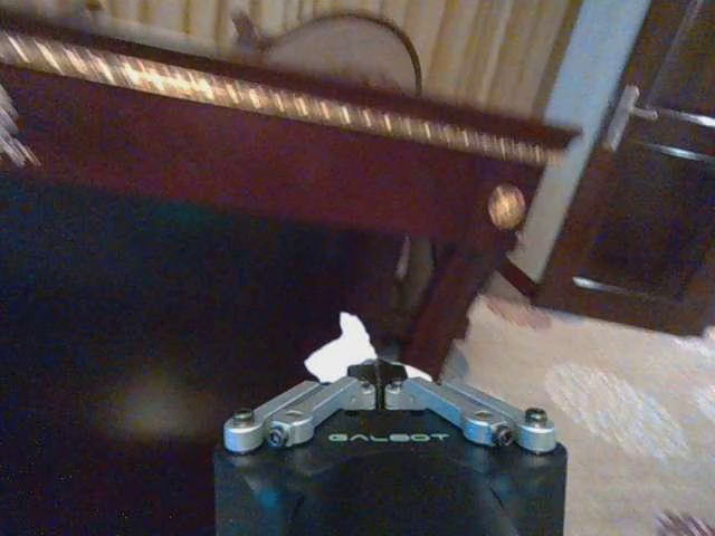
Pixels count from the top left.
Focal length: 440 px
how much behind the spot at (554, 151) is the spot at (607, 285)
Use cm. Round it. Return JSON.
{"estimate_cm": 139}
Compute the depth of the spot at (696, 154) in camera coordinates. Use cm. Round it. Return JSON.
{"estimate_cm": 170}
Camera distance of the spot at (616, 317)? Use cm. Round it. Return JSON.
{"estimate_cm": 197}
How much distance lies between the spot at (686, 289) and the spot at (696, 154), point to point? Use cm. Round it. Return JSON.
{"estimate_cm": 60}
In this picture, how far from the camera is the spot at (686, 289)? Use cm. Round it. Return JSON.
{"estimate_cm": 192}
